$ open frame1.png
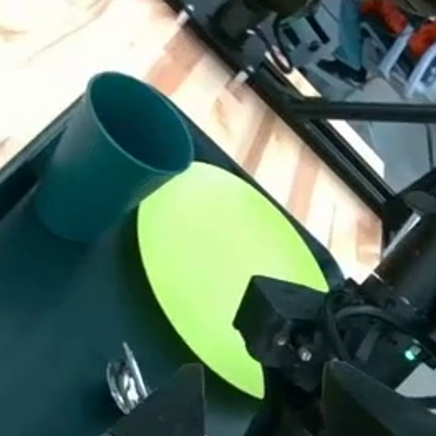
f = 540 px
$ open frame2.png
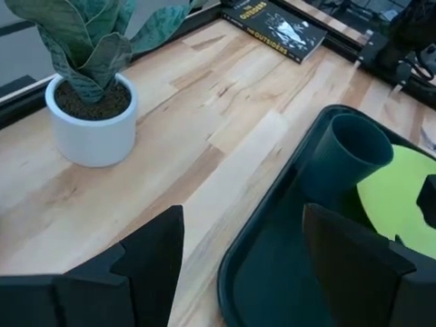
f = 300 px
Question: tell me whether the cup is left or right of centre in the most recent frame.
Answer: right

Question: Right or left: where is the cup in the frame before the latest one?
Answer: left

